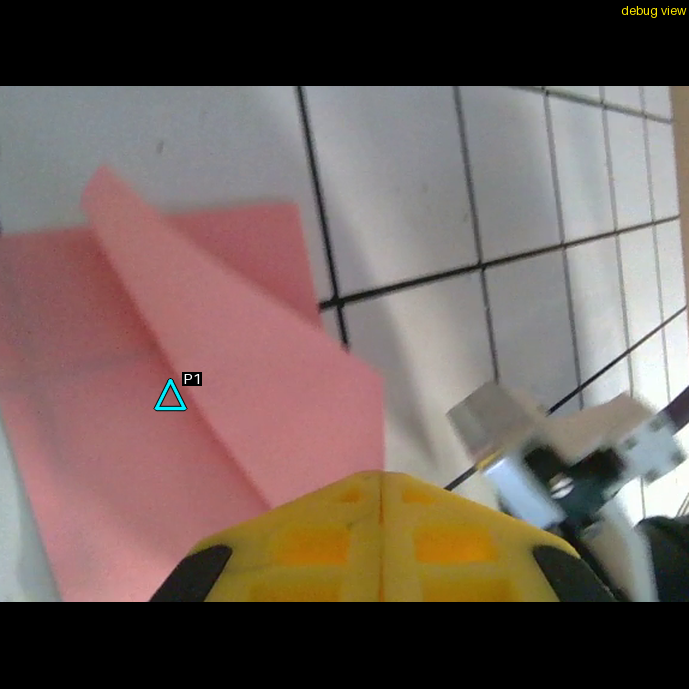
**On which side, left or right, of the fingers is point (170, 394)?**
left

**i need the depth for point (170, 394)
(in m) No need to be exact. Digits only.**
0.14

